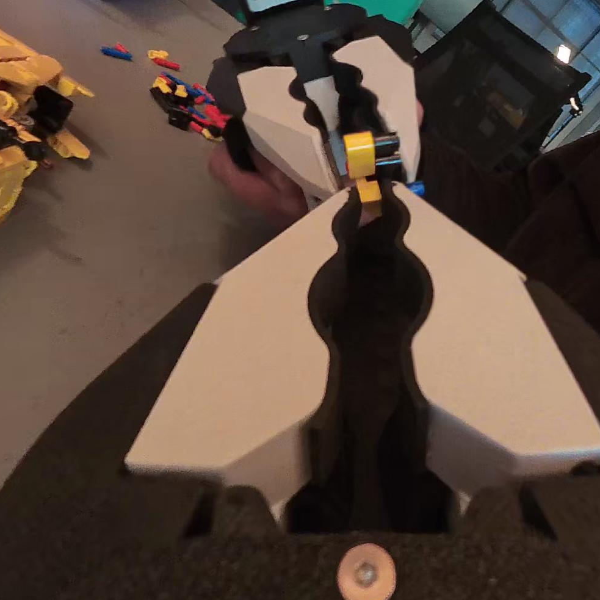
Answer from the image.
Input: How far into the scene is point 254,346, counting from the camera?
A) 74 centimeters
B) 17 centimeters
C) 9 centimeters
D) 36 centimeters
Output: C) 9 centimeters
Input: Is point 440,395 or the grey table at pixel 58,282 the nearer one?
A) the grey table at pixel 58,282
B) point 440,395
Output: B) point 440,395
Input: Less than 70 centimeters from the camera: is that where point 466,179 is?
A) No
B) Yes
Output: B) Yes
Input: Distance between point 466,179 and the grey table at pixel 58,282 please
A) 46 centimeters
B) 11 centimeters
C) 18 centimeters
D) 28 centimeters
Output: D) 28 centimeters
Input: nearer the camera? point 132,29 or point 79,214
A) point 132,29
B) point 79,214
Output: B) point 79,214
